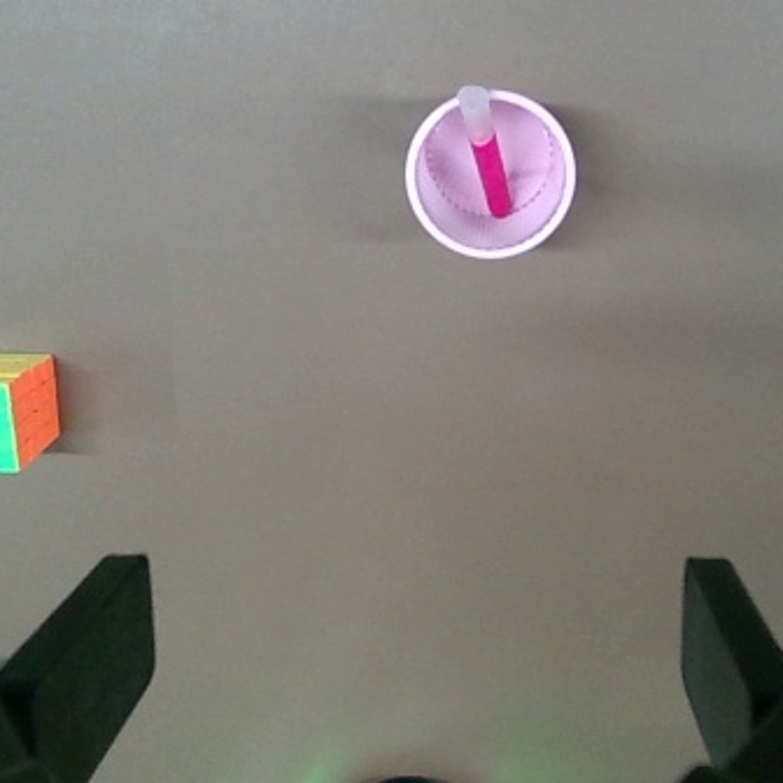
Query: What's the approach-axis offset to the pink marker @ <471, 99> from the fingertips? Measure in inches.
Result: 12.1 inches
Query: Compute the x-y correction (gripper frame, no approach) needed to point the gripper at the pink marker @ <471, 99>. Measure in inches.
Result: 0.3 inches right and 4.9 inches up
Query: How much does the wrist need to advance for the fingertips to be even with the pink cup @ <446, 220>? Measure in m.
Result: 0.369 meters
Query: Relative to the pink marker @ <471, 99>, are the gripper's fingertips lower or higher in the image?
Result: lower
